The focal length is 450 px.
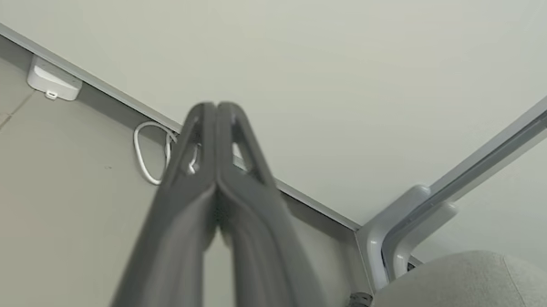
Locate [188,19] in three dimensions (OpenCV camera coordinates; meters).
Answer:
(-0.138, -0.219, 0.699)

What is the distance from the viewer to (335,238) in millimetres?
1068

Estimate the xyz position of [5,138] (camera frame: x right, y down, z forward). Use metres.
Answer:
(-0.418, -0.021, 0.662)

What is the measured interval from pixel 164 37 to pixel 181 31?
0.033 metres

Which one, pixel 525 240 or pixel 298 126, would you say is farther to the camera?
pixel 525 240

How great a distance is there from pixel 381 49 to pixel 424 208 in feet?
1.273

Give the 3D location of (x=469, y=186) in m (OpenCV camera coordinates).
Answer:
(0.387, 0.061, 0.947)

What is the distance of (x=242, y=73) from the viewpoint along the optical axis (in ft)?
2.519

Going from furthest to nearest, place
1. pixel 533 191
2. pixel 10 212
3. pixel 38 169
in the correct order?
pixel 533 191 > pixel 38 169 > pixel 10 212

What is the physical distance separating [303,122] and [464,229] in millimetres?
454

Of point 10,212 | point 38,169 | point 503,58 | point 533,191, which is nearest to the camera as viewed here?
point 10,212

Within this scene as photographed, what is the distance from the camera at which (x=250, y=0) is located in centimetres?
68.2

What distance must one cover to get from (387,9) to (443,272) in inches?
16.03

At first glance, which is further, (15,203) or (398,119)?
(398,119)

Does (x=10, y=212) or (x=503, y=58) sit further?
(x=503, y=58)

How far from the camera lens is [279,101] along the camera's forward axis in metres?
0.807

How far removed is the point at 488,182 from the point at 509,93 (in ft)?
0.692

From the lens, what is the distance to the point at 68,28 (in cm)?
70.2

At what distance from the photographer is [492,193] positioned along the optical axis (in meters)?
0.962

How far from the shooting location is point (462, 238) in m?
1.048

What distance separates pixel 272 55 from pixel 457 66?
0.312m

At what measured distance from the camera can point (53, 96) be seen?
30.45 inches

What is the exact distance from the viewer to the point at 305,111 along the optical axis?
82.2 cm
